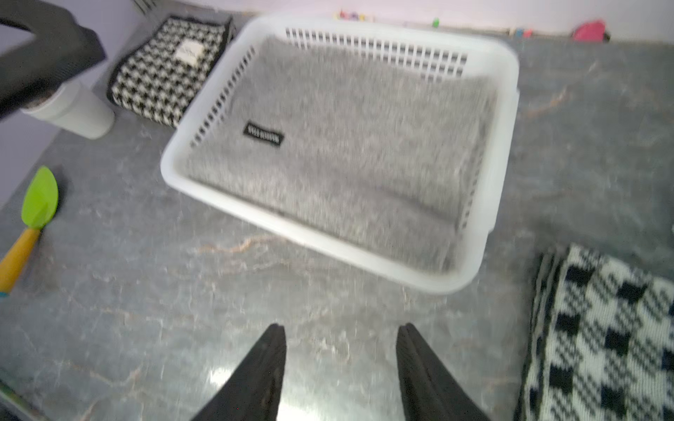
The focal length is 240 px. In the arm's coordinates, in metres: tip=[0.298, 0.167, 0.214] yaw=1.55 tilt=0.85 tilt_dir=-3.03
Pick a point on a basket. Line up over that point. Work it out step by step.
Basket: pixel (438, 56)
Going straight down, the gripper lands at: (362, 319)
Offset right in the image ≈ 0.101 m
Offset up in the image ≈ 0.264 m
Image right, in the arm's axes = (cos(yaw), sin(yaw)) = (cos(1.55), sin(1.55)) = (0.021, 1.000)
Image up, in the arm's axes = (-sin(yaw), cos(yaw)) = (-1.000, 0.021)
Move = offset right × image right + offset up × image up = 0.101 × (0.021, 1.000) + 0.264 × (-1.000, 0.021) = (-0.262, 0.107) m
Target = tip + move = (0.298, 0.167) + (-0.262, 0.107) = (0.036, 0.274) m
Distance to move = √((-0.262)² + 0.107²) = 0.283 m
Lined up already (within 0.02 m)? 0.283 ≥ 0.02, so no
